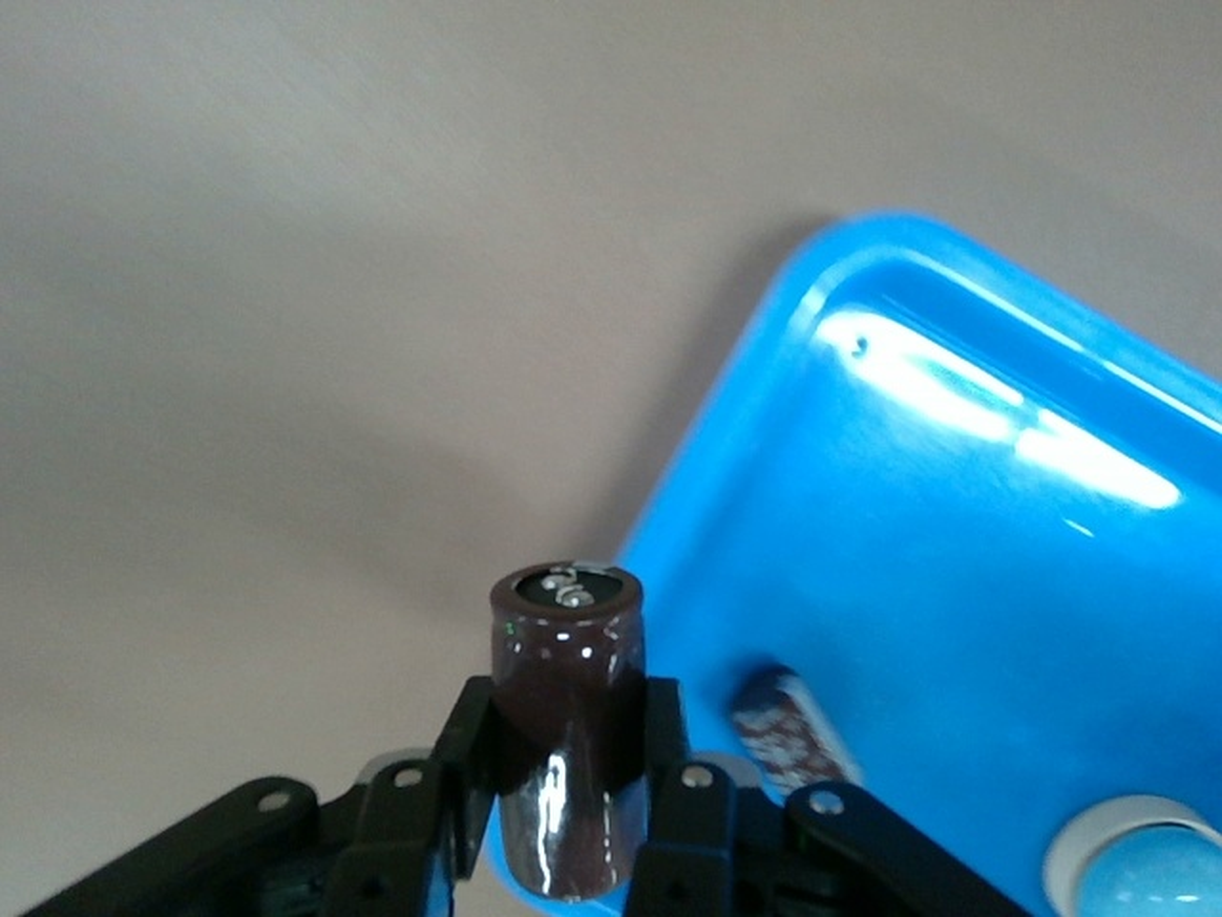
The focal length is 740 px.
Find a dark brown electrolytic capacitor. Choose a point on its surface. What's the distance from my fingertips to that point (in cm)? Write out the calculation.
Where the fingertips would meet: pixel (570, 746), depth ≈ 16.4 cm
Dark brown electrolytic capacitor: pixel (566, 619), depth ≈ 13.5 cm
Forward = object depth − fingertip depth = 13.5 − 16.4 = -2.9 cm
Right of the fingertips ≈ 0.1 cm
Down from the fingertips ≈ -3.4 cm
Total distance = √(forward² + right² + down²) = √((-2.9)² + 0.1² + (-3.4)²) = 4.5 cm
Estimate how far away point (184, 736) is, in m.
0.283
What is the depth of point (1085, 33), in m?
0.229
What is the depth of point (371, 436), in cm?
25.9
